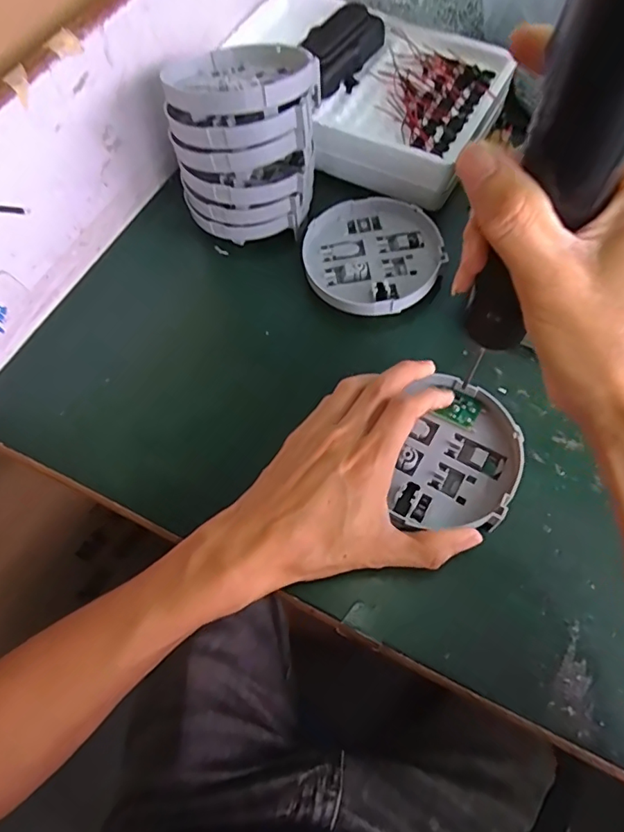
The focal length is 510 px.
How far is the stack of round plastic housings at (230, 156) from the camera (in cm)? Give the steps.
Opposite edges: (242, 45), (242, 246)
True span ≈ 15.5 cm
Span in pixels = 246 − 45 = 201 px
Depth = focal length × true span ÷ span in pixels = 510 × 15.5 ÷ 201 = 39.3 cm
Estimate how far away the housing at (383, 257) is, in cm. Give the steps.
Opposite edges: (301, 258), (448, 258)
True span ≈ 11.5 cm
Span in pixels = 448 − 301 = 147 px
Depth = focal length × true span ÷ span in pixels = 510 × 11.5 ÷ 147 = 39.9 cm
